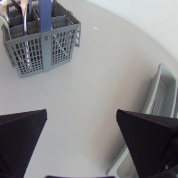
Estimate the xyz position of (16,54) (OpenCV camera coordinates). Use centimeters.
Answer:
(-13.2, -6.2, 16.7)

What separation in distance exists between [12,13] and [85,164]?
1.327 feet

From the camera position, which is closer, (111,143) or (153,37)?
(111,143)

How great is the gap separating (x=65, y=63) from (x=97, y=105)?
0.138 m

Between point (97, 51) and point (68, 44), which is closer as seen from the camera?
point (68, 44)

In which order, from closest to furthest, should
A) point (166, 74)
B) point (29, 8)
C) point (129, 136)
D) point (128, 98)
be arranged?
point (129, 136)
point (29, 8)
point (128, 98)
point (166, 74)

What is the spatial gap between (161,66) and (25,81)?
394mm

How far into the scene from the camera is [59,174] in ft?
0.543

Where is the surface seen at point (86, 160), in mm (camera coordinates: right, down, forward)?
(-4, 143, 192)

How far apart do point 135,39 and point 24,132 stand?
0.530 metres

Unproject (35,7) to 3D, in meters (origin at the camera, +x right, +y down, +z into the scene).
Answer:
(-0.143, -0.223, 0.221)

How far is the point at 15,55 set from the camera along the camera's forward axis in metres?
0.167

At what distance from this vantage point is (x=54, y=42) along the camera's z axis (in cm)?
19.6

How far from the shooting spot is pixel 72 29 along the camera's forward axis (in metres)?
0.193

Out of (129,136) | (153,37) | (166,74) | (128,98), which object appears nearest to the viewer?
(129,136)

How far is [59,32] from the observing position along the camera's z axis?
180mm

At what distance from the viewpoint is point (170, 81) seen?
12.33 inches

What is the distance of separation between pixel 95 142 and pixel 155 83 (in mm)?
210

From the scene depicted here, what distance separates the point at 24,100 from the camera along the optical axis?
0.215 metres

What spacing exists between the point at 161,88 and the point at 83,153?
1.073ft

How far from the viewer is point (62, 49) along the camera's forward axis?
23.1 centimetres

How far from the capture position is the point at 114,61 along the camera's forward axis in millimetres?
337

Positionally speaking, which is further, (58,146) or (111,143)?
(111,143)
